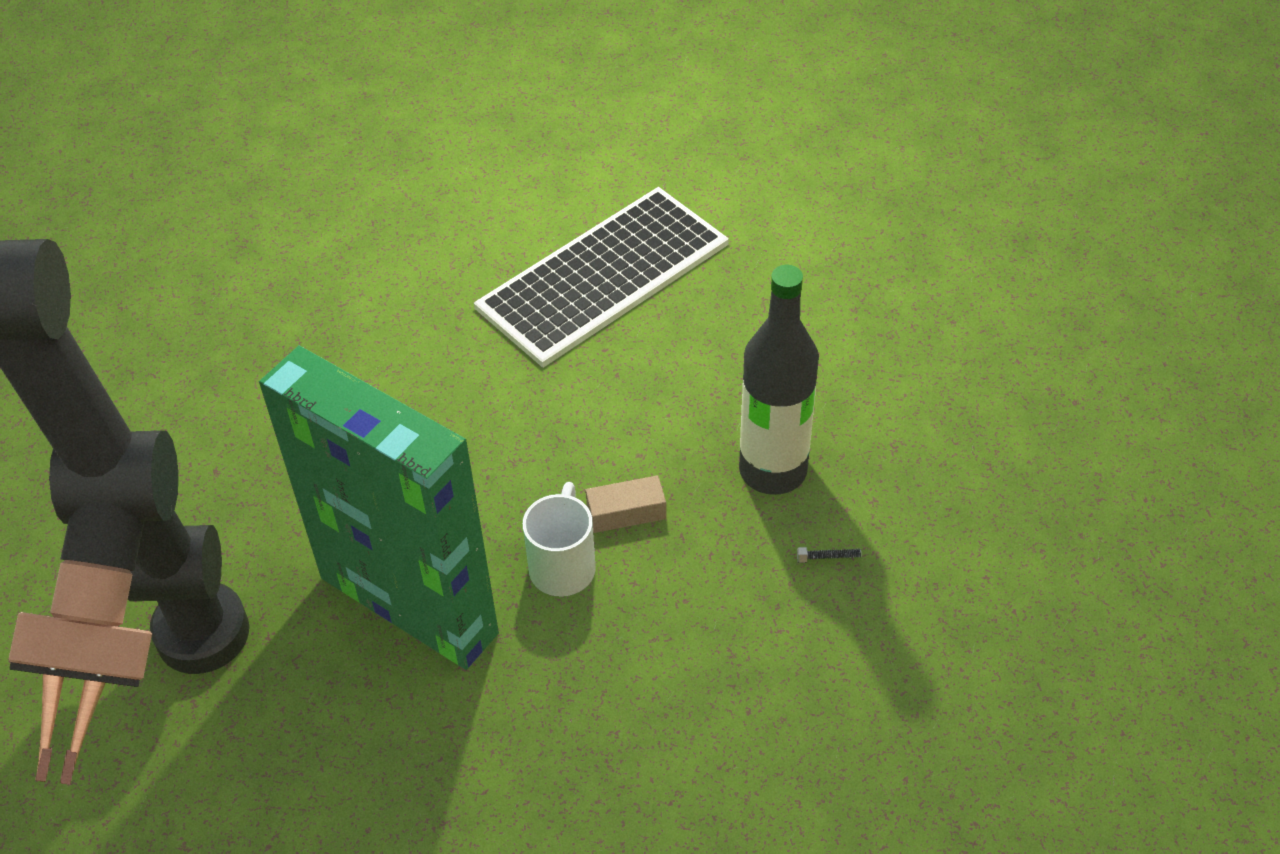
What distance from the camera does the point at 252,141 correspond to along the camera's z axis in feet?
6.95

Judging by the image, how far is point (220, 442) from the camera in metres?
1.79

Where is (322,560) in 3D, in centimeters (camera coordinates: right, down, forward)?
(-32.8, 13.8, 163.2)

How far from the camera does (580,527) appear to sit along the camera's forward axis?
1.66 metres

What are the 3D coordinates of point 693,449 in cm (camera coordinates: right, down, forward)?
(6.0, 2.5, 177.1)

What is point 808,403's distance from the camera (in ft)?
5.35

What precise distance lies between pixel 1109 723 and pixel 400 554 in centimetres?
70.8

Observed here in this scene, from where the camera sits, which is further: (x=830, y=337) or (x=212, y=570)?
(x=830, y=337)

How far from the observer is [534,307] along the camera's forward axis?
189.5cm

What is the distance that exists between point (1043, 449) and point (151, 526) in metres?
0.95

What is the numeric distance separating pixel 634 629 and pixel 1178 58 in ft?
3.89

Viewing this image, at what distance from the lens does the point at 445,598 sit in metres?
1.50

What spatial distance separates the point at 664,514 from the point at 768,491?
0.12 m

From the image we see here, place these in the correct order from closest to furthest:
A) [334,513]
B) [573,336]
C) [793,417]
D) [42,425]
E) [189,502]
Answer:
1. [42,425]
2. [334,513]
3. [793,417]
4. [189,502]
5. [573,336]

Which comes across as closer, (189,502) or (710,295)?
(189,502)

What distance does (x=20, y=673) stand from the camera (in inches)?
63.23

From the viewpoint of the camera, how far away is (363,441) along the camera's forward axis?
1.38 meters

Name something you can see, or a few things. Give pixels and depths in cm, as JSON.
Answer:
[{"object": "bolt", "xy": [826, 554], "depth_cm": 166.5}, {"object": "mug", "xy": [560, 531], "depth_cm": 167.8}]
